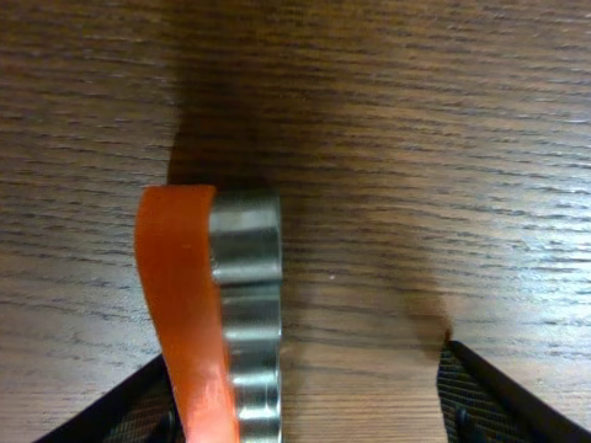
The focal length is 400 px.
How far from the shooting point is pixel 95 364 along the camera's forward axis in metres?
0.104

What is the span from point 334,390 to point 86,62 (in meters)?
0.092

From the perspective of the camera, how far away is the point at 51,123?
2.81 inches

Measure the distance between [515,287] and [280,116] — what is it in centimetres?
6.2

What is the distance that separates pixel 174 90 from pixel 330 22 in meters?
0.027

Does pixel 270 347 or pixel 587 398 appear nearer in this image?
pixel 270 347

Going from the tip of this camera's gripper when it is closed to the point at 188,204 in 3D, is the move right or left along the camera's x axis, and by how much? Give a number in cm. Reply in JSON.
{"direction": "left", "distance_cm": 2.2}

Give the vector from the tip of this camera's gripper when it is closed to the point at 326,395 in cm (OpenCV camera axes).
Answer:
(0.3, 1.3, 1.1)

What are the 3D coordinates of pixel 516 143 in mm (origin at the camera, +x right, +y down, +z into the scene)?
(39, -14, 68)

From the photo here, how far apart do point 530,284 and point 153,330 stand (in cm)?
8.6

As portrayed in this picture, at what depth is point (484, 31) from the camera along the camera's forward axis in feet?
0.194

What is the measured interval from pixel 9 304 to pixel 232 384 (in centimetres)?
5.7

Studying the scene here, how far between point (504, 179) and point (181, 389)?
0.236 feet

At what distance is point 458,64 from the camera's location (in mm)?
62

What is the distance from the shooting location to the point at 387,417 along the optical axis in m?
0.110

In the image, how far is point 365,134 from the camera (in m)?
0.069

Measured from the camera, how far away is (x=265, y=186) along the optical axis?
2.94 inches

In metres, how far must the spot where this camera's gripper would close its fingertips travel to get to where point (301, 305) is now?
0.016

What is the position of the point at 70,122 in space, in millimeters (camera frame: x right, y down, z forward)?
(-39, -17, 71)

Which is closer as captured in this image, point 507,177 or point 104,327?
point 507,177

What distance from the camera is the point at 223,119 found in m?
0.069

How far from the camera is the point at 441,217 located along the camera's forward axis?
77mm

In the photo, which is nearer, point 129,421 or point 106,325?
point 129,421

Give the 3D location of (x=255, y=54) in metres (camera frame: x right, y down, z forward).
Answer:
(-0.006, -0.026, 0.063)
